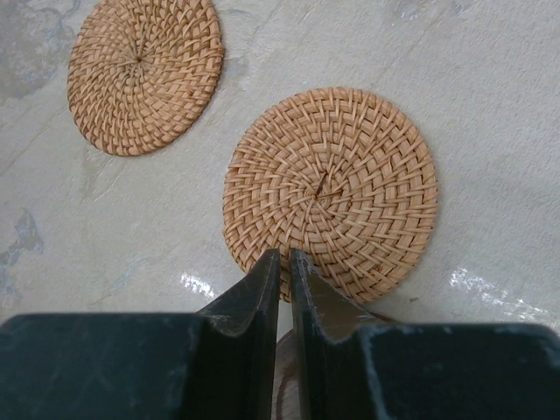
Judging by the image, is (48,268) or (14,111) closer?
(48,268)

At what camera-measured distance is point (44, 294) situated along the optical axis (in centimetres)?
21.1

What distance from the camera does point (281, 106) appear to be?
16.3cm

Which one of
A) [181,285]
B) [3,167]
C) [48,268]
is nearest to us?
[181,285]

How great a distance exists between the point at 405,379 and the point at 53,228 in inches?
9.30

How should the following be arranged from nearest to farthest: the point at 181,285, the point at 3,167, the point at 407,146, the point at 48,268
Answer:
the point at 407,146 < the point at 181,285 < the point at 48,268 < the point at 3,167

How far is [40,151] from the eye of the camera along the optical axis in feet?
0.73

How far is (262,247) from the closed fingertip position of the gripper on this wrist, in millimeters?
15

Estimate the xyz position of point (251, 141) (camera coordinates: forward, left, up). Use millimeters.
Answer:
(166, 17, 36)

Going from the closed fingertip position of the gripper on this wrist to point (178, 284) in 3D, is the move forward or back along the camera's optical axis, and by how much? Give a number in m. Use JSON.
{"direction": "forward", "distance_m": 0.030}

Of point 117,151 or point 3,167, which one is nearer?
point 117,151

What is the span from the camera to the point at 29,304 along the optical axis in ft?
0.70

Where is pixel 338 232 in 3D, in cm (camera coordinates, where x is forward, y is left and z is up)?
(14.8, -2.2, -0.7)

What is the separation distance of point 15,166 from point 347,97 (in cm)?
22.3

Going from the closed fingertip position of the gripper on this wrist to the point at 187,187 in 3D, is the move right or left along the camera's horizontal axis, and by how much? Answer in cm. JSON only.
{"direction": "left", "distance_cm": 5.1}

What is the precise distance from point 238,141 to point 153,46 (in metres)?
0.08

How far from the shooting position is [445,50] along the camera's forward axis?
5.73 inches

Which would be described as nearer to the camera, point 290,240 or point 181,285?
point 290,240

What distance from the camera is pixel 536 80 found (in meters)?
0.13

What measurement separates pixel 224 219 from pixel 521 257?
0.13 m

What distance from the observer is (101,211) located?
0.657 ft

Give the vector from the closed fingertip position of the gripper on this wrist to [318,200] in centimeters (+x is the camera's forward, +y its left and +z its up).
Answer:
(0.3, -1.5, 2.4)

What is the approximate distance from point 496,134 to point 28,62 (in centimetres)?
28.6

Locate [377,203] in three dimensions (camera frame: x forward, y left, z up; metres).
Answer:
(0.145, -0.038, 0.005)

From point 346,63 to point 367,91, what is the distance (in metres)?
0.02

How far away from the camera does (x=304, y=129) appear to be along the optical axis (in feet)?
0.52

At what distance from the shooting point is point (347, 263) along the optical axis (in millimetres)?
146
